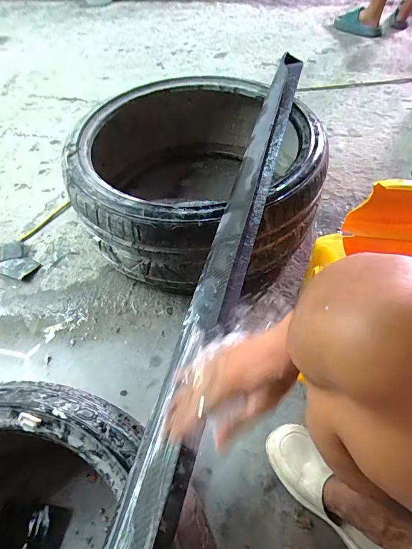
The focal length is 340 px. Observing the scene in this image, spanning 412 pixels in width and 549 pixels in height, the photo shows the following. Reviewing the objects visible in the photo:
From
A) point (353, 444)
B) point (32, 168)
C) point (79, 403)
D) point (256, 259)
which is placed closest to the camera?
point (353, 444)

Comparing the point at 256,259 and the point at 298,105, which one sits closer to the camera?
the point at 256,259

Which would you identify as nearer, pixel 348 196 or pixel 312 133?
pixel 312 133

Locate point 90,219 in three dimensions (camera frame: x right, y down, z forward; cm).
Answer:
(-24.7, -11.7, 73.8)

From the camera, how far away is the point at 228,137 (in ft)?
3.716

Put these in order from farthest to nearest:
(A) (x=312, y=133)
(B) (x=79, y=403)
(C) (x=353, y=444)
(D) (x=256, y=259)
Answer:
(A) (x=312, y=133) > (D) (x=256, y=259) > (B) (x=79, y=403) > (C) (x=353, y=444)

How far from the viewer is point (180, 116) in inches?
42.40

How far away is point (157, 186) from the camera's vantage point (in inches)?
44.82

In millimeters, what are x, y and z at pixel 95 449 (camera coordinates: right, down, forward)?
(-141, 225, 441)

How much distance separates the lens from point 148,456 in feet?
1.256

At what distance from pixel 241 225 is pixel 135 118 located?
2.171ft

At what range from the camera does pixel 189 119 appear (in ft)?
3.547

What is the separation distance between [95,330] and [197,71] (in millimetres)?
1407

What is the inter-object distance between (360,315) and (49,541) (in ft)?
2.185

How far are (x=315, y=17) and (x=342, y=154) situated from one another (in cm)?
116.6

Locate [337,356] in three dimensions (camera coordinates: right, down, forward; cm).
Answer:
(7.2, 4.5, 18.6)

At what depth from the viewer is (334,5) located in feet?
5.664

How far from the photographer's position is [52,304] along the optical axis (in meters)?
0.857

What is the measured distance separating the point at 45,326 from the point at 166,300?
0.959 ft

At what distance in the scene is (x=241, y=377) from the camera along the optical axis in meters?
0.349

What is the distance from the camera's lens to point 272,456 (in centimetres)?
60.7

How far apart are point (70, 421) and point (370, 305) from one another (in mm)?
422

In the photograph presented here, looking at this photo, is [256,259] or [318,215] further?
[318,215]
